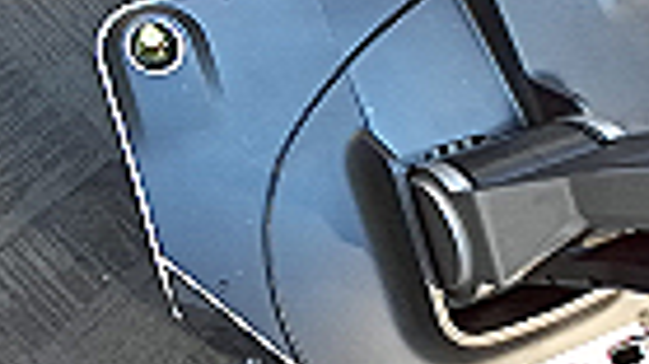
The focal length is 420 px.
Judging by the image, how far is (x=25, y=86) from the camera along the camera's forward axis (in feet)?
2.08

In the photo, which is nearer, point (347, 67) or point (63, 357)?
point (347, 67)

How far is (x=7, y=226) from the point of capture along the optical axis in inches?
24.26

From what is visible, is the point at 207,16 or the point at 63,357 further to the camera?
the point at 63,357

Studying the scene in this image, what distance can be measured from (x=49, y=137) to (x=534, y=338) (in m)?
0.71

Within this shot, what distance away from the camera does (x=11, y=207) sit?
61.9 centimetres

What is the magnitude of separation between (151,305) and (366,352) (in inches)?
15.96

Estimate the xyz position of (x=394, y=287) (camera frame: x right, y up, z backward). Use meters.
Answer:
(0.070, -0.105, -0.416)

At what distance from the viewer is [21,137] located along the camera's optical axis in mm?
627

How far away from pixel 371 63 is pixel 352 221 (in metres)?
0.17

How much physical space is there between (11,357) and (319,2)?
0.68m

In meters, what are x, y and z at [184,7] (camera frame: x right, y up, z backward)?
(-0.129, 0.162, -0.389)

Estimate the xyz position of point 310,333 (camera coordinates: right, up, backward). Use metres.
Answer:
(-0.014, -0.149, -0.404)

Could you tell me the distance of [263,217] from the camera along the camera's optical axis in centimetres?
39.8

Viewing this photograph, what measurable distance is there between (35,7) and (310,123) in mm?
535

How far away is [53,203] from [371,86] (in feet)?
1.72

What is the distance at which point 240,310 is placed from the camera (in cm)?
39.2

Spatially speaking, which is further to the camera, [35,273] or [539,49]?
[35,273]

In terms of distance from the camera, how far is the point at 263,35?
0.41 metres

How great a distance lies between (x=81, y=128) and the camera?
0.65 metres

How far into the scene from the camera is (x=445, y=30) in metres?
0.47
